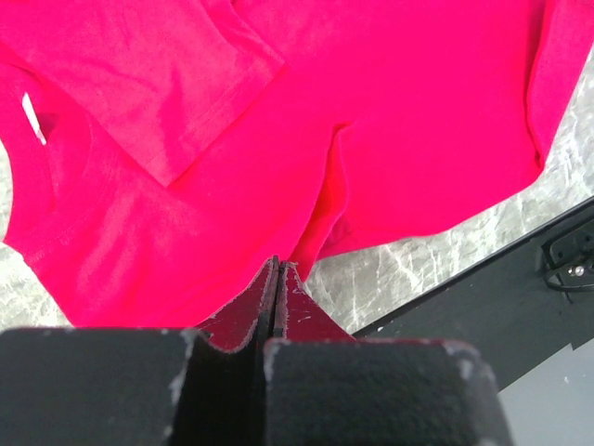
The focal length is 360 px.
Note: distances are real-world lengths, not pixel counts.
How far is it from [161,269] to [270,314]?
0.233m

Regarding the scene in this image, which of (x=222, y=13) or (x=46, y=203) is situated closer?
(x=46, y=203)

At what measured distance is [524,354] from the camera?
36.4cm

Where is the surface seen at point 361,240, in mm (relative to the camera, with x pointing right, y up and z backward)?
(61, -14, -335)

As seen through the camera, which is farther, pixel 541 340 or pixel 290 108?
pixel 541 340

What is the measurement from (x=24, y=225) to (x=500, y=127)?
443mm

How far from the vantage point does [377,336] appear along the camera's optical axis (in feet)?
1.099

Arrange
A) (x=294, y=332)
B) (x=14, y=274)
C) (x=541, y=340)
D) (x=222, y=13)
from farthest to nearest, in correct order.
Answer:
1. (x=541, y=340)
2. (x=222, y=13)
3. (x=14, y=274)
4. (x=294, y=332)

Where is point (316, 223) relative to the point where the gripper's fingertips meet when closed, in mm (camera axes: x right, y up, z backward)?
(25, 19, -171)

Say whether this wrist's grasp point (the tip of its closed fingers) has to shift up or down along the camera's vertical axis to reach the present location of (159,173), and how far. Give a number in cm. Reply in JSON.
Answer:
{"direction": "up", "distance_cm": 5.9}

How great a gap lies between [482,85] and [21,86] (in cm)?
41.8

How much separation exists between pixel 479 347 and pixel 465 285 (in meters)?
0.062

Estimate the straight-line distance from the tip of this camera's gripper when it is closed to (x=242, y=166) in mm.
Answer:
187

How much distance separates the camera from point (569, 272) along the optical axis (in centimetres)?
37.3

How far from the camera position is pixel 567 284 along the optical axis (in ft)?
1.225

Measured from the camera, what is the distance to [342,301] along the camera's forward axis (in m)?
0.332

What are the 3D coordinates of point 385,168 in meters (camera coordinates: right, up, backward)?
(0.085, 0.054, -0.345)

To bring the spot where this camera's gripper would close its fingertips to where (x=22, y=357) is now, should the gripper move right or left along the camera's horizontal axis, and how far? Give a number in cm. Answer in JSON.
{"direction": "left", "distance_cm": 1.9}

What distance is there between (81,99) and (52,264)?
5.18 inches

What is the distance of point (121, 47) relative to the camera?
295 millimetres

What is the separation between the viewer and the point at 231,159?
317mm

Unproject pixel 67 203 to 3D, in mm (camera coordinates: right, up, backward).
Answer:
(-180, 17, -284)

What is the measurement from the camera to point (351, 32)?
347 mm

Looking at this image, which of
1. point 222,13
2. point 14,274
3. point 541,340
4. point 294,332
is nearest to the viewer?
point 294,332

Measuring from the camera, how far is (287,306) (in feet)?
0.314

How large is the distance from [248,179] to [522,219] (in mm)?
288

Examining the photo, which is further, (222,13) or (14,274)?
(222,13)
